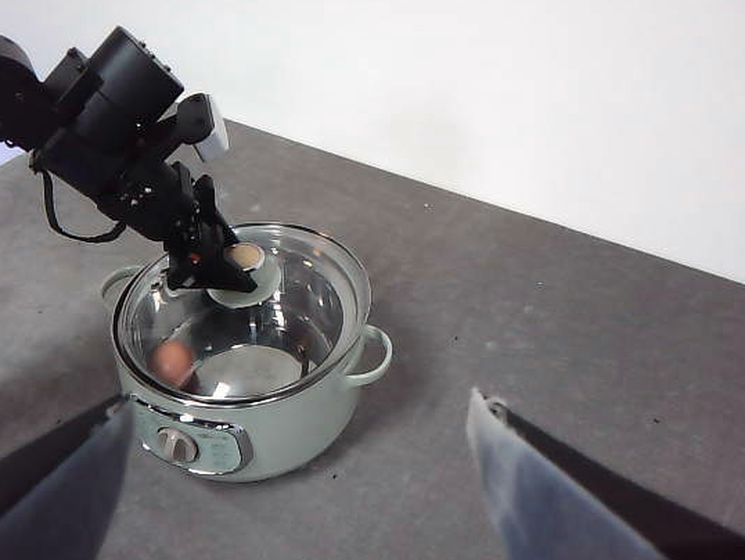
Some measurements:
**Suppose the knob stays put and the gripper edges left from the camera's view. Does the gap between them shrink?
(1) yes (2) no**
1

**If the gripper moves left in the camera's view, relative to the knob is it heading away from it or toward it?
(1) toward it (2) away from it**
1

